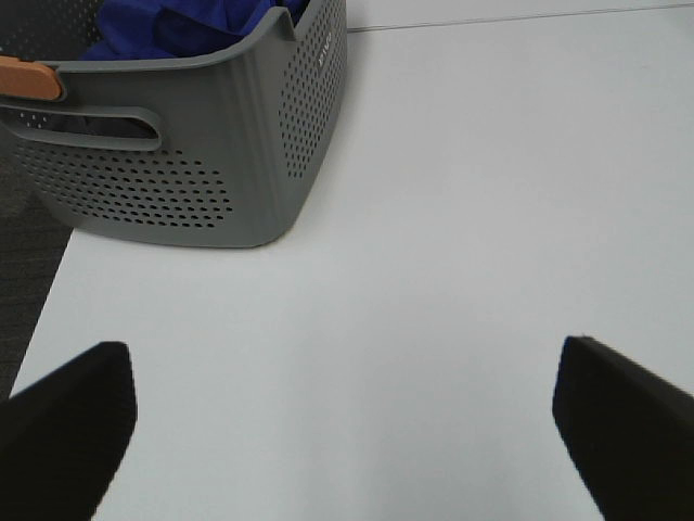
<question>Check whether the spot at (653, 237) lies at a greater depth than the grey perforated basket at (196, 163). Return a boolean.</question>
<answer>True</answer>
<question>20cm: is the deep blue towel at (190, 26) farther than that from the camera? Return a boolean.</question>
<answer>True</answer>
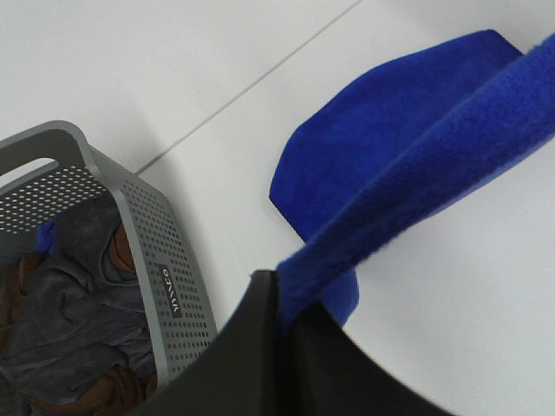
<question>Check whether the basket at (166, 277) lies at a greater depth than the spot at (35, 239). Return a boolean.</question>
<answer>False</answer>
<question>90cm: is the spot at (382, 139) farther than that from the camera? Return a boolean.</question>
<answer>False</answer>
